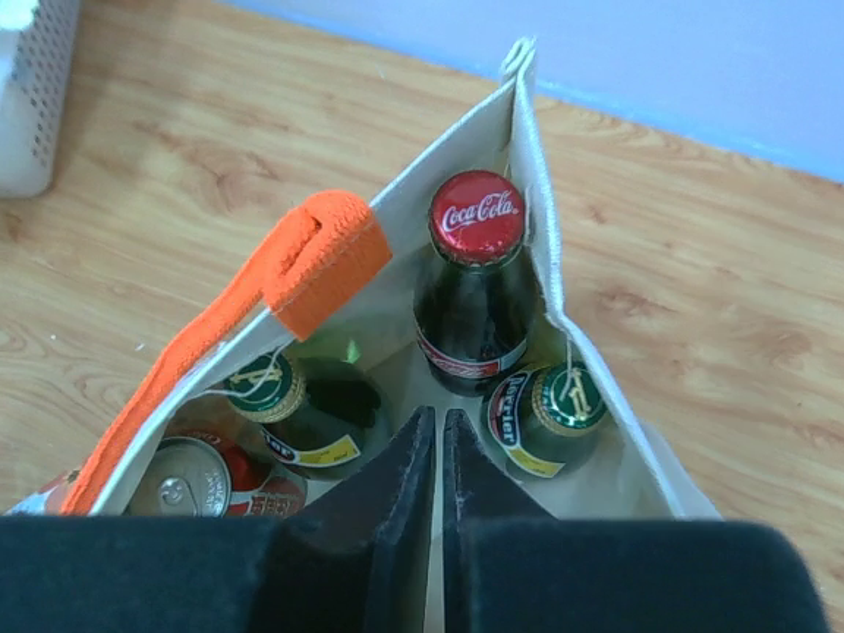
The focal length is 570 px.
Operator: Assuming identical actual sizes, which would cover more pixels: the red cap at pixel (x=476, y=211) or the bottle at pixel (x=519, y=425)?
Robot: The red cap
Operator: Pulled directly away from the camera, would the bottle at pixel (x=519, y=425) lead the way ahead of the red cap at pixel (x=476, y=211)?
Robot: Yes
